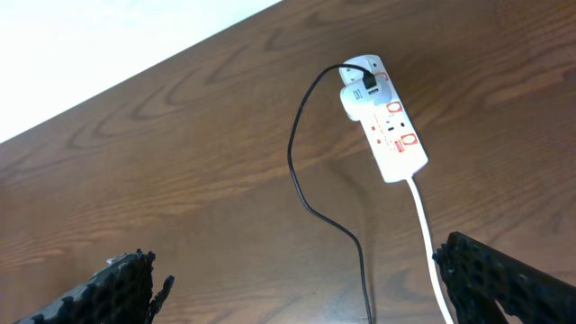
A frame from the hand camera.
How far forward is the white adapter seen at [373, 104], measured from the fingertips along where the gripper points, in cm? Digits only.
33.4
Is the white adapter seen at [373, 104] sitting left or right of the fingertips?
right
